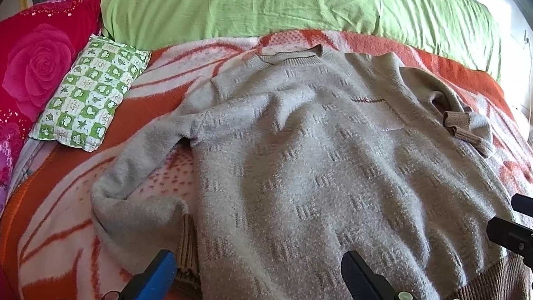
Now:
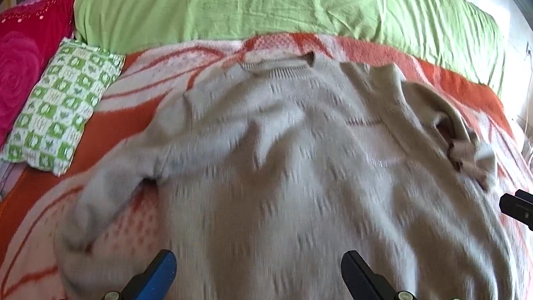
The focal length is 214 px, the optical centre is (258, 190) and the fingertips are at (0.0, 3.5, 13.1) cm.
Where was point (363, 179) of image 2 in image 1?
[368, 140]
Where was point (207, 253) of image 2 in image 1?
[238, 191]
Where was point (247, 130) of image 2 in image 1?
[268, 102]
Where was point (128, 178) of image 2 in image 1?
[168, 137]
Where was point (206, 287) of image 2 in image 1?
[237, 214]
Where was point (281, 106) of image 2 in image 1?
[296, 87]
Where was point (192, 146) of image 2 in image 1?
[223, 112]
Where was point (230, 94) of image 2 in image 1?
[252, 78]
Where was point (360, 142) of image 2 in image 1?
[364, 114]
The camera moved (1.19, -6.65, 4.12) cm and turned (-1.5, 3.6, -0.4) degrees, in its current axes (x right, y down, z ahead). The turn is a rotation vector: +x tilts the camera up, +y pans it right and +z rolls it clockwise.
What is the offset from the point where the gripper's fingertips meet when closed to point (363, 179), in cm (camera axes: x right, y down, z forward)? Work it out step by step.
Same point in image 1: (368, 140)
Lens distortion: too large to triangulate
Estimated depth ≈ 23.8 cm
Right of the camera ≈ 12.8 cm
Down from the camera ≈ -1.3 cm
Offset = (right, down, depth) − fingertips = (12.8, -1.3, 23.8) − (0.0, 3.5, 13.1) = (12.8, -4.8, 10.7) cm
Would closing now pinch that exact spot? no
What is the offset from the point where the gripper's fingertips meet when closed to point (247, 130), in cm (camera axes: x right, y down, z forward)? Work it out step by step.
Same point in image 1: (268, 102)
Lens distortion: too large to triangulate
Estimated depth ≈ 27.1 cm
Right of the camera ≈ -1.5 cm
Down from the camera ≈ -7.9 cm
Offset = (right, down, depth) − fingertips = (-1.5, -7.9, 27.1) − (0.0, 3.5, 13.1) = (-1.5, -11.4, 14.0) cm
Would closing now pinch that exact spot? no
